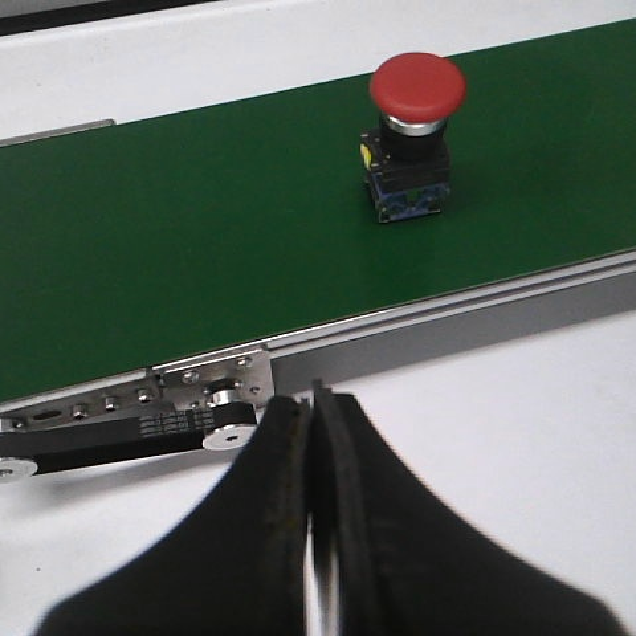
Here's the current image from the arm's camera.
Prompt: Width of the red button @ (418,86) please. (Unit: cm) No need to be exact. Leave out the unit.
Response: 4

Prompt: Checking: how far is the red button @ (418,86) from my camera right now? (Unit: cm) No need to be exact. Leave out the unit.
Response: 27

